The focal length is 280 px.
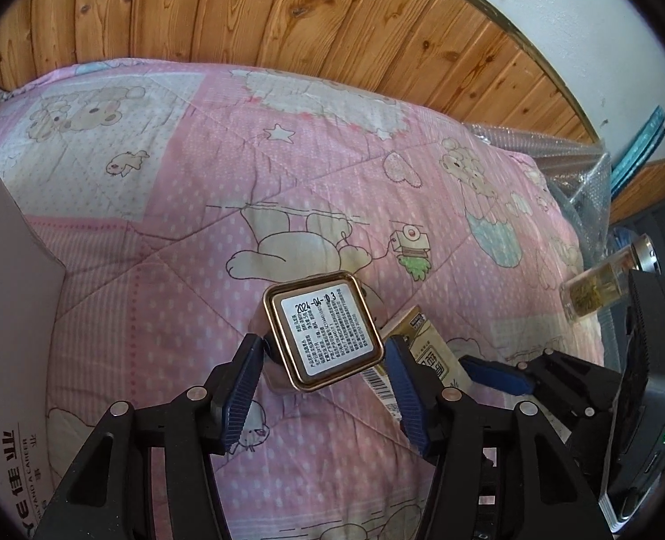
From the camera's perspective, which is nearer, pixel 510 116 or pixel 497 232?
pixel 497 232

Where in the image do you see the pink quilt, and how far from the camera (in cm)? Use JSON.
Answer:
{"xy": [190, 222], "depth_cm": 16.2}

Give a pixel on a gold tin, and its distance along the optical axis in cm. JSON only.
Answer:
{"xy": [325, 335], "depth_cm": 11.3}

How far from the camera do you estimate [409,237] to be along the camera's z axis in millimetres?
230

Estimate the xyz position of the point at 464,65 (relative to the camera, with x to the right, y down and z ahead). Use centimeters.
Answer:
(21.1, -31.9, 30.7)

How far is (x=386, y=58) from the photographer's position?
302 millimetres

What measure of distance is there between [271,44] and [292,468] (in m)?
0.43

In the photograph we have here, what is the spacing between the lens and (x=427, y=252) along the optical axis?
23.0cm

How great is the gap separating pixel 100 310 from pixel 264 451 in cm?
12.3

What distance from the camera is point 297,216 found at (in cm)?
19.6

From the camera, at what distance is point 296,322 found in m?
0.11

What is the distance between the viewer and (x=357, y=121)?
0.29 m

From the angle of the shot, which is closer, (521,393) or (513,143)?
(521,393)

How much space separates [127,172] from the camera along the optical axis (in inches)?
6.17

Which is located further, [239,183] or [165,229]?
[239,183]

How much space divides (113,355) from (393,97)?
464 millimetres

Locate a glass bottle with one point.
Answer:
(602, 289)

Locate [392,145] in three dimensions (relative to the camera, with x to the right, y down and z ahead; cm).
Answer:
(7.0, -14.2, 28.9)

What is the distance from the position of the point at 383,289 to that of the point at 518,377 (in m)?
0.12

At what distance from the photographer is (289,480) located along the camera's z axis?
0.12 metres
